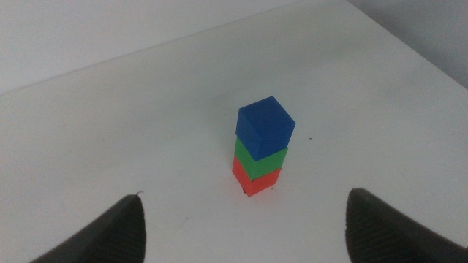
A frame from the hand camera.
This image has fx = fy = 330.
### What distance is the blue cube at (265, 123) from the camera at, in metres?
It's about 0.387m away.

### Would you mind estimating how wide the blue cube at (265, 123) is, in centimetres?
Around 7.0cm across.

